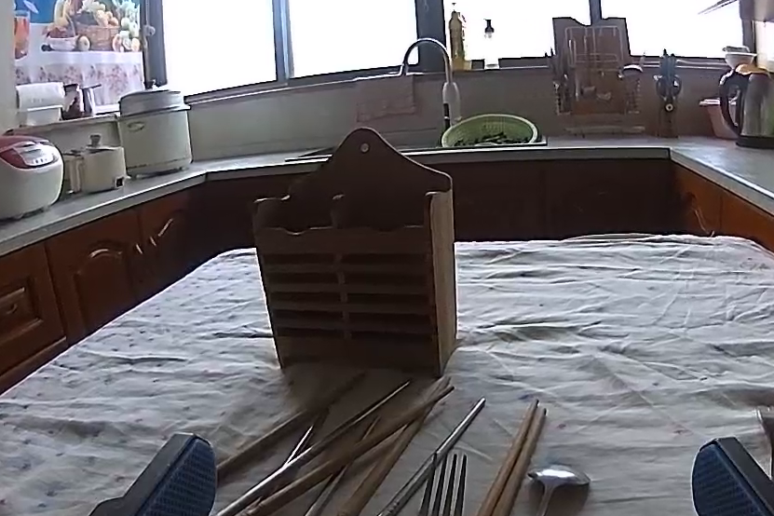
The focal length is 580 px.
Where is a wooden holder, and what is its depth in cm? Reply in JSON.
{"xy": [358, 244], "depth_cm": 42.0}
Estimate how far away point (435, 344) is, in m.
0.432
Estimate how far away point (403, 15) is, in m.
2.225
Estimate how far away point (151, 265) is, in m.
1.470
